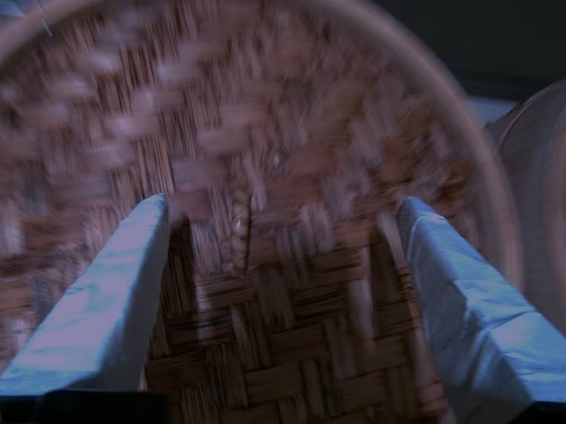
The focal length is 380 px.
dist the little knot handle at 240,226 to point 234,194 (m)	0.015
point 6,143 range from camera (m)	0.161
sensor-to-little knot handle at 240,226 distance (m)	0.172
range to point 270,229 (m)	0.176
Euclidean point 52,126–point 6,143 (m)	0.022
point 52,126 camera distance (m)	0.165
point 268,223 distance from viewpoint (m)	0.177
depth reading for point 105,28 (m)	0.177
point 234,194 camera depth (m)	0.175
